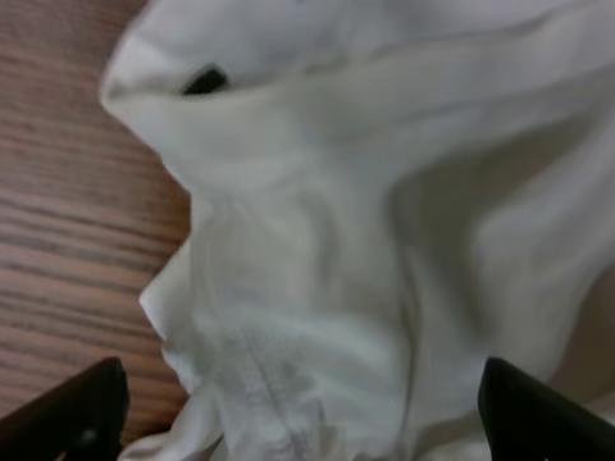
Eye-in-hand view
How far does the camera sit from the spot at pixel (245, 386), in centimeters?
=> 11.4 centimeters
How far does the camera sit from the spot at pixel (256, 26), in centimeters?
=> 8.7 centimeters
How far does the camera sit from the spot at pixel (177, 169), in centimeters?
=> 9.6 centimeters
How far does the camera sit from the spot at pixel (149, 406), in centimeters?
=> 13.5 centimeters
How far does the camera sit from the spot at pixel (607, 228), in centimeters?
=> 11.2 centimeters
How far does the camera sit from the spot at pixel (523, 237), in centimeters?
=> 10.9 centimeters
